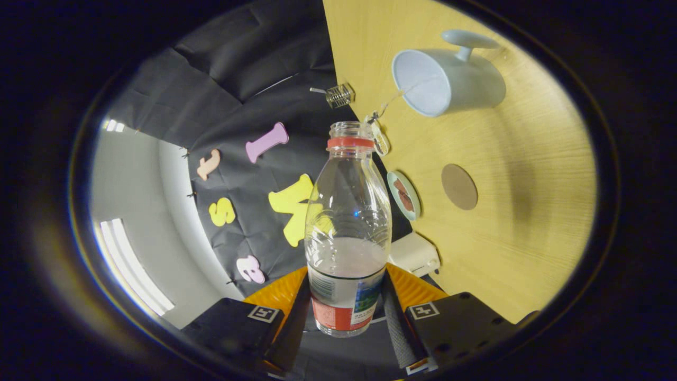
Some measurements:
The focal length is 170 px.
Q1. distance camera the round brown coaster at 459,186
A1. About 32.6 centimeters

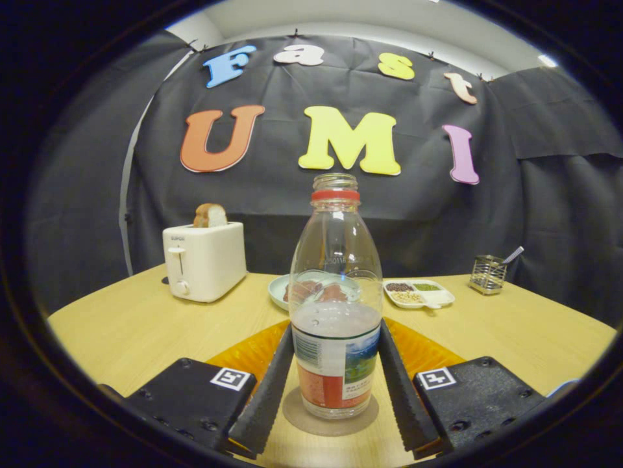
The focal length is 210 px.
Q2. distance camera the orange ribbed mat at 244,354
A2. About 9.4 centimeters

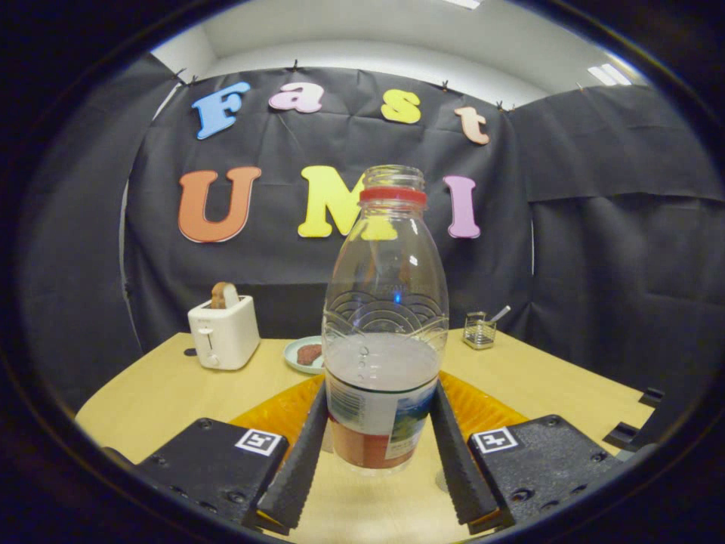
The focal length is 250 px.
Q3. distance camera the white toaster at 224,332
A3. About 47.8 centimeters

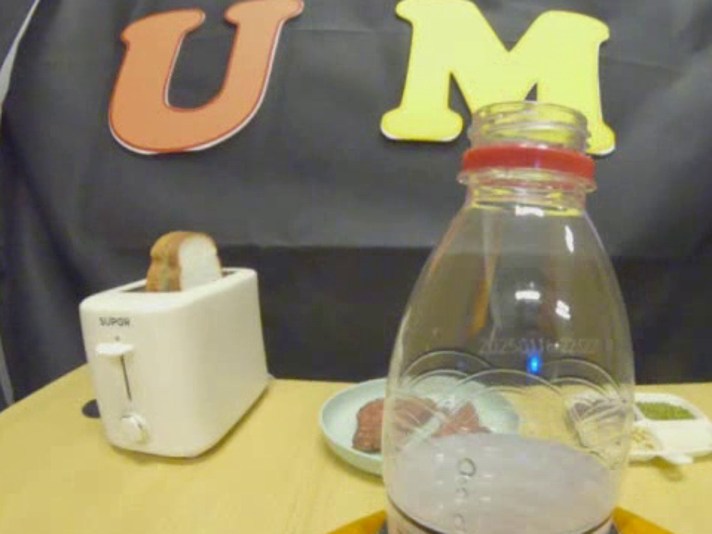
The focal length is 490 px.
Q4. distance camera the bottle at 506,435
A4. About 9.0 centimeters

